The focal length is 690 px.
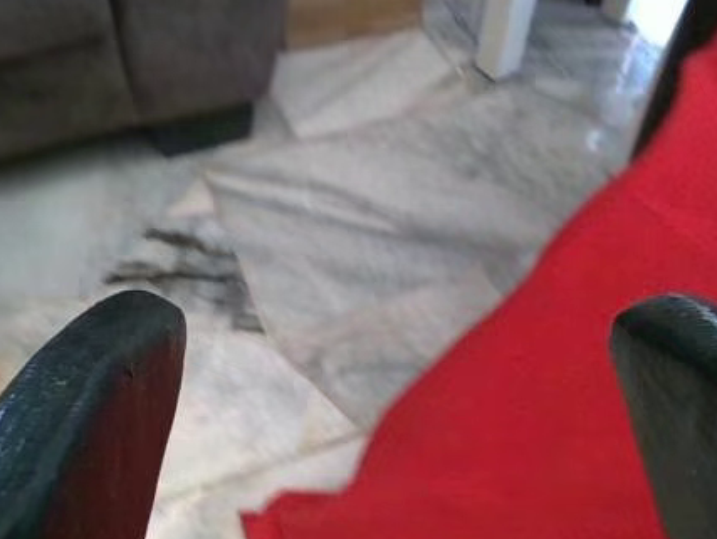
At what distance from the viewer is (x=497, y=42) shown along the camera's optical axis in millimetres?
905

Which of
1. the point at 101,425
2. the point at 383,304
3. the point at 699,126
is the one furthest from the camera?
the point at 383,304

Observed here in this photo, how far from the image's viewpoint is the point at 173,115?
0.789 m

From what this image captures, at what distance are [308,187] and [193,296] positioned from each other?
0.196 meters

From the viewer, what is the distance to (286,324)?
0.716 metres

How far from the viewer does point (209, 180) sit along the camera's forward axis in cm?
83.2

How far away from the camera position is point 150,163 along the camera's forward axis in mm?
847

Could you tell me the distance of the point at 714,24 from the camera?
1.358 feet

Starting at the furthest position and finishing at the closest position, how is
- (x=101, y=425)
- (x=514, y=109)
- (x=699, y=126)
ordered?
(x=514, y=109) > (x=699, y=126) > (x=101, y=425)

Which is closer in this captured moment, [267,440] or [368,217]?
[267,440]

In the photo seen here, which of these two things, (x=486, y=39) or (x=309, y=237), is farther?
(x=486, y=39)

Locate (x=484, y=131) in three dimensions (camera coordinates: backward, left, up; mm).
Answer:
(-887, -162, 179)

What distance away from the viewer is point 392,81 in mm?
937

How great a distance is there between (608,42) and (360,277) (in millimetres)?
557

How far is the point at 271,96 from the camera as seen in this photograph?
0.917m

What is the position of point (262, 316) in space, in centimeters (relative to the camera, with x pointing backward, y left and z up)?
(-72.3, 10.2, -4.9)

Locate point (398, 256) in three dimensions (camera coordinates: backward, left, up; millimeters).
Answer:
(-772, -45, 16)

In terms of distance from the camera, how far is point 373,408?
0.661 m

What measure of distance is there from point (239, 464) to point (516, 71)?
654 mm

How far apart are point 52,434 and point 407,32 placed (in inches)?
39.91

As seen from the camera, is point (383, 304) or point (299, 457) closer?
point (299, 457)

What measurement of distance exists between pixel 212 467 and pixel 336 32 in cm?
62.9

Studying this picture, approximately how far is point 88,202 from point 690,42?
2.149ft
